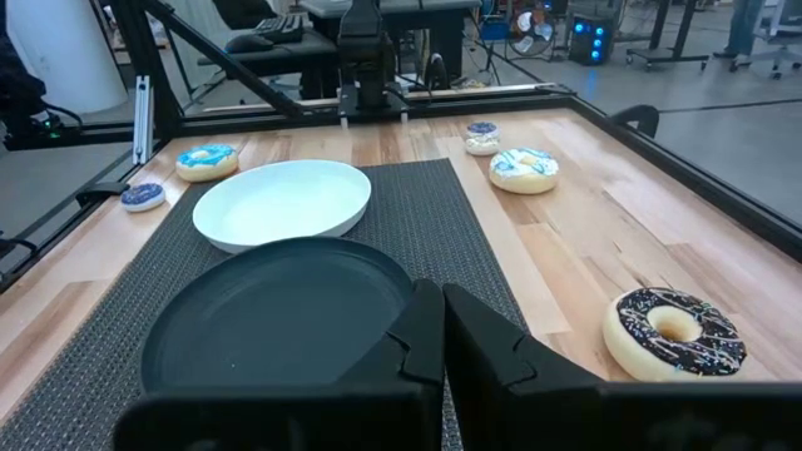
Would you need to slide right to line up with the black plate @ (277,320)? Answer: No.
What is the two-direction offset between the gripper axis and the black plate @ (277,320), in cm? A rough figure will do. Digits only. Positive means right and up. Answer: (-11, -12)
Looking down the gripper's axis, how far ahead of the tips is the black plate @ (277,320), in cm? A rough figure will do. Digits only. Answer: 18
